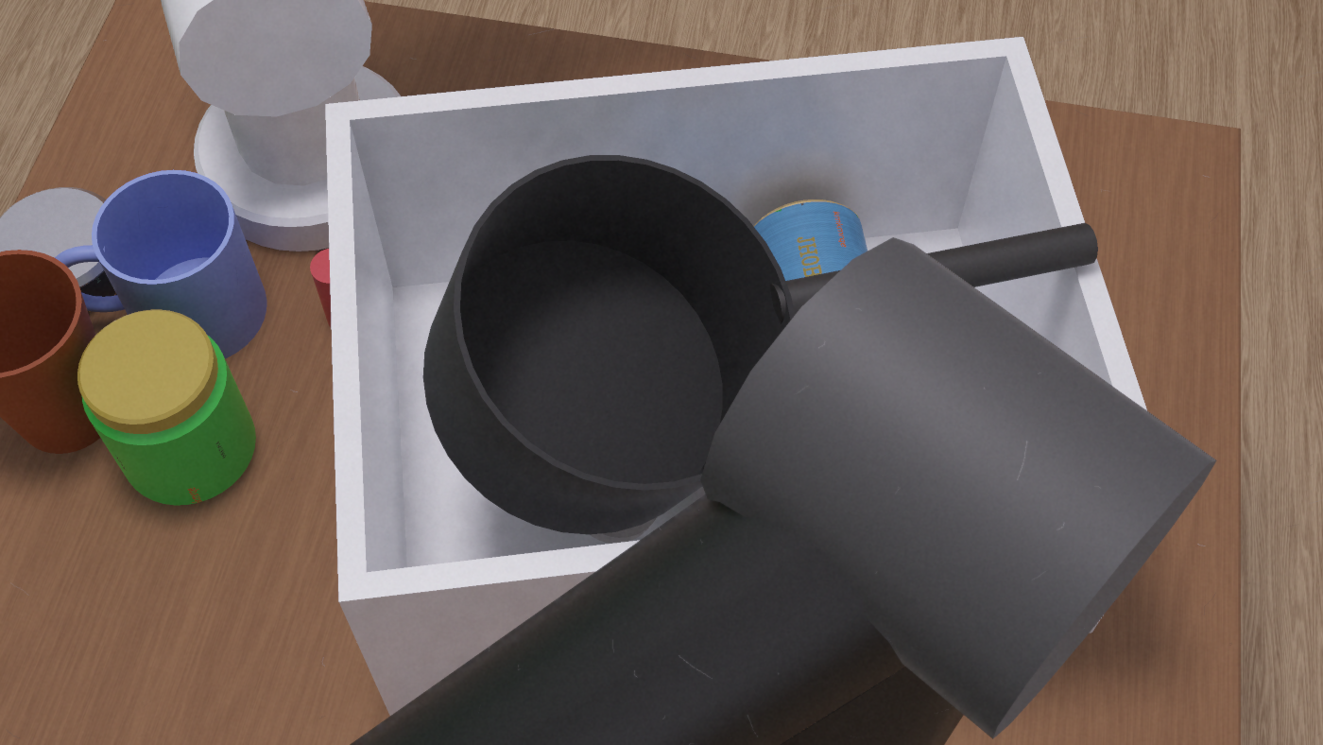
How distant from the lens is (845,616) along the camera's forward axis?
32.5 centimetres

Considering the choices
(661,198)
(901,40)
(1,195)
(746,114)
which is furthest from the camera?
(901,40)

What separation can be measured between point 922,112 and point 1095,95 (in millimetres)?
1041

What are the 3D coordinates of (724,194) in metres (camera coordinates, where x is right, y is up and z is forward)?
(0.039, 0.111, 0.973)

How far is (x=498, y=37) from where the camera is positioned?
3.697 feet

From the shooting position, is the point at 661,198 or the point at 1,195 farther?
the point at 1,195

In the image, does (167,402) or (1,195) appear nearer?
(167,402)

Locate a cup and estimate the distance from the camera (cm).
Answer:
(28, 336), 94.5 cm

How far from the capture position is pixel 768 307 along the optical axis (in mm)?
788

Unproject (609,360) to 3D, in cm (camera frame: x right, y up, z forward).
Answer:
(-2.7, 0.6, 83.0)

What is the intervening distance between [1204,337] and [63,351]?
690 mm

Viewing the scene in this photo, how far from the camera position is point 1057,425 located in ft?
1.008

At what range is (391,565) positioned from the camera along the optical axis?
83.5cm

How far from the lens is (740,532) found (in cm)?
33.5

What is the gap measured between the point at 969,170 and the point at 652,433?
0.301 m

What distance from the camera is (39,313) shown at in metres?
0.933

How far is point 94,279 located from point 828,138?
0.465 meters

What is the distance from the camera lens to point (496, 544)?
920mm

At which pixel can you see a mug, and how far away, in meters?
(173, 244), 1.003 meters
